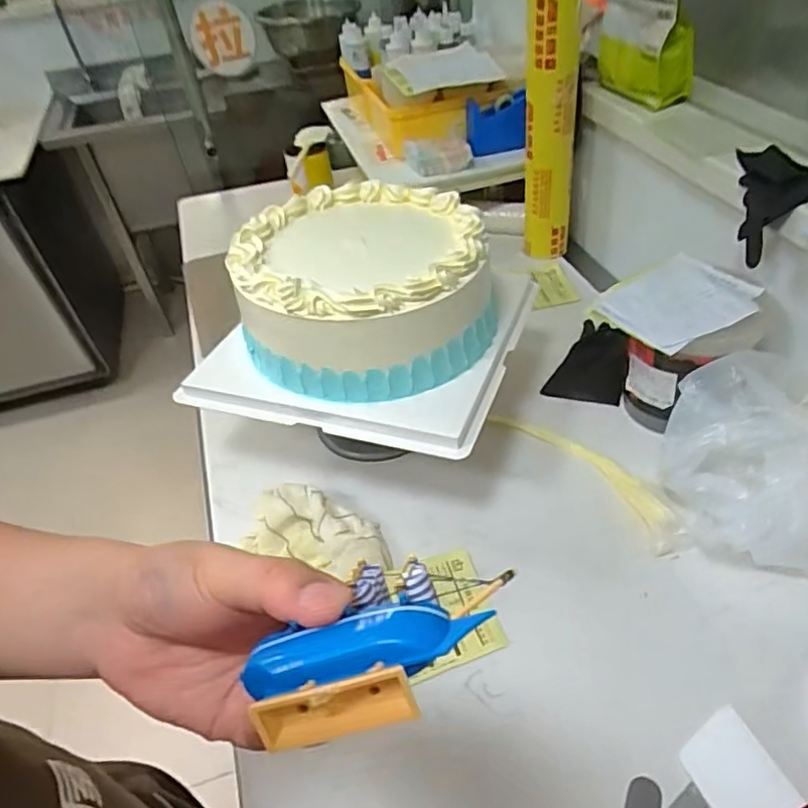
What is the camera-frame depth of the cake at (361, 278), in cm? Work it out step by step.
Edges: (232, 289), (494, 289)
Real size parallel to the image plane ≈ 32.1 cm
Apparent size = 494 - 232 = 262 px
Focal length ≈ 610 px
Distance from the camera = focal length * real size / apparent size = 610 * 32.1 / 262 = 74.7 cm
